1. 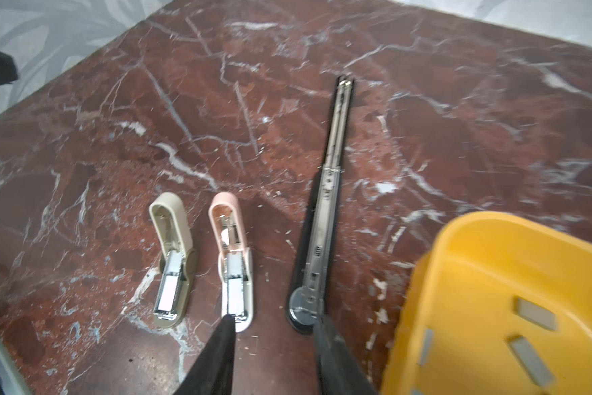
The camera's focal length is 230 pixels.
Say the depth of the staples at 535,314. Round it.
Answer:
The depth is 18 cm.
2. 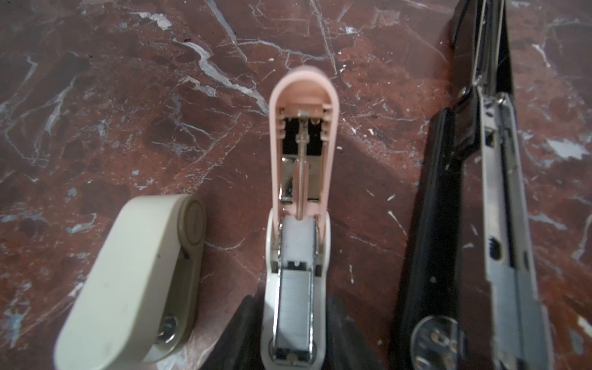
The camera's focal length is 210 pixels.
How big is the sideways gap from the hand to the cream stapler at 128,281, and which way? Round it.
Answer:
For the cream stapler at 128,281: 5 cm left.
